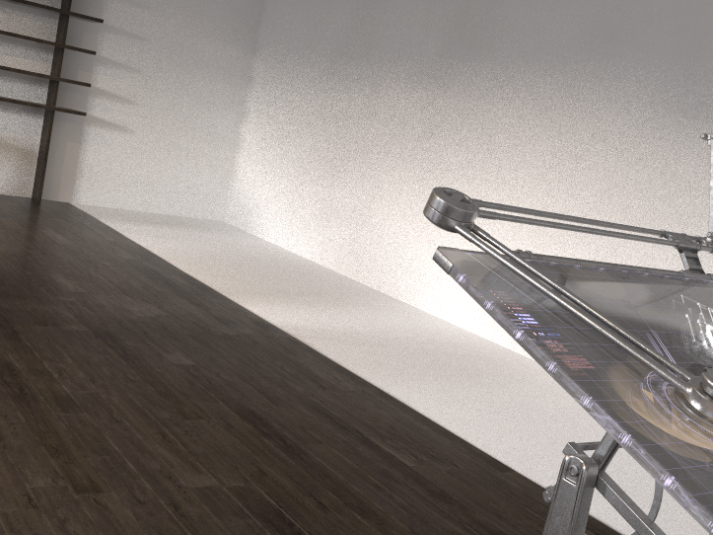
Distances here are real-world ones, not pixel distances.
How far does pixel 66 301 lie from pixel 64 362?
1.01m

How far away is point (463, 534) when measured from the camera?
2.65 meters

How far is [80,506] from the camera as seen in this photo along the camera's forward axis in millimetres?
2340

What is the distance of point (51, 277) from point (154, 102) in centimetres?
358

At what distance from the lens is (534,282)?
184 centimetres

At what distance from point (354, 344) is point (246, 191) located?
156 inches

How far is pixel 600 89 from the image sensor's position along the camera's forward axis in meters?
5.04

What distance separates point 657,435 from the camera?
4.86ft

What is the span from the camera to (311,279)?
6468mm

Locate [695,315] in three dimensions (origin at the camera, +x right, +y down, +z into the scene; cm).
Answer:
(83, 12, 214)

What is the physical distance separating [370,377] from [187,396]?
42.5 inches

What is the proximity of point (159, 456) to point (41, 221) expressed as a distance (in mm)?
4281

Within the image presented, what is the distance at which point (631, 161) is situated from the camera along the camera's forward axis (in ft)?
15.8

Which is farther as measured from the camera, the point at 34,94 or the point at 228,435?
the point at 34,94

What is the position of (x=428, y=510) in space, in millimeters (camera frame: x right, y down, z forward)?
(228, 770, 2775)

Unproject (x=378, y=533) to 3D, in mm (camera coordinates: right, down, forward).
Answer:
(63, 771, 2545)

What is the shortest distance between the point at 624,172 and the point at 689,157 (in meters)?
0.40

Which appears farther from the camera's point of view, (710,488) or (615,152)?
(615,152)

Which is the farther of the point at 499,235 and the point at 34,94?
the point at 34,94

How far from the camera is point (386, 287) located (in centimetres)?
652

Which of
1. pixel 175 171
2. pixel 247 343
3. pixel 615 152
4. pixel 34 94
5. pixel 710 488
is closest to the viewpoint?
pixel 710 488

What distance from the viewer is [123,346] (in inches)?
151

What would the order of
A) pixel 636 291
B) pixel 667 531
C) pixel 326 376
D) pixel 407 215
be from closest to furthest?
pixel 636 291 < pixel 667 531 < pixel 326 376 < pixel 407 215
